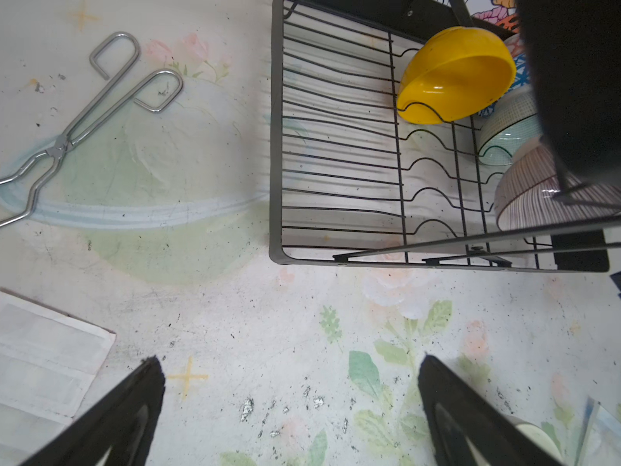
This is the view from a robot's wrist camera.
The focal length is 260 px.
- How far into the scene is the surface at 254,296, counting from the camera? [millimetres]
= 251
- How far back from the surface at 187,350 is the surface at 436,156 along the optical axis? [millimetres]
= 134
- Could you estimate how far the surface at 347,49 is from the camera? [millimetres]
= 319
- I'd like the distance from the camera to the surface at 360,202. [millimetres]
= 307
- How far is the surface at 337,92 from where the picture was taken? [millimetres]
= 315
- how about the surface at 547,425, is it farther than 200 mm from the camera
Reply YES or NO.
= YES.
